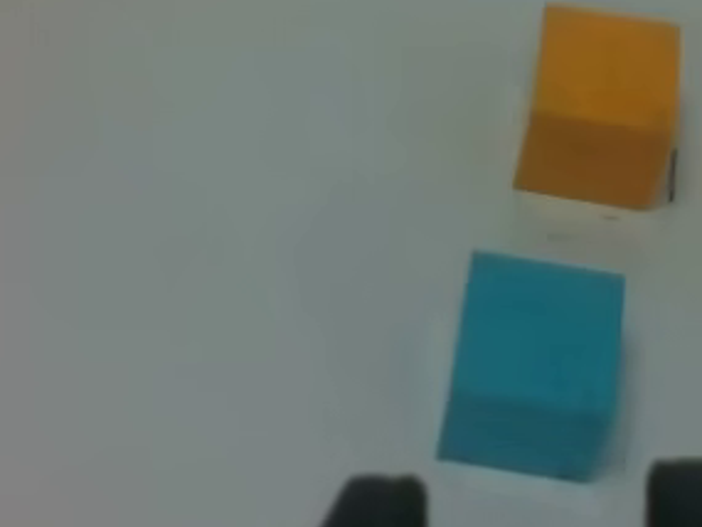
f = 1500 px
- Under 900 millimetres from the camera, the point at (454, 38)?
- yes
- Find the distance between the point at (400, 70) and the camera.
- 453 millimetres
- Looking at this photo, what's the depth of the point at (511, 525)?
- 375 millimetres
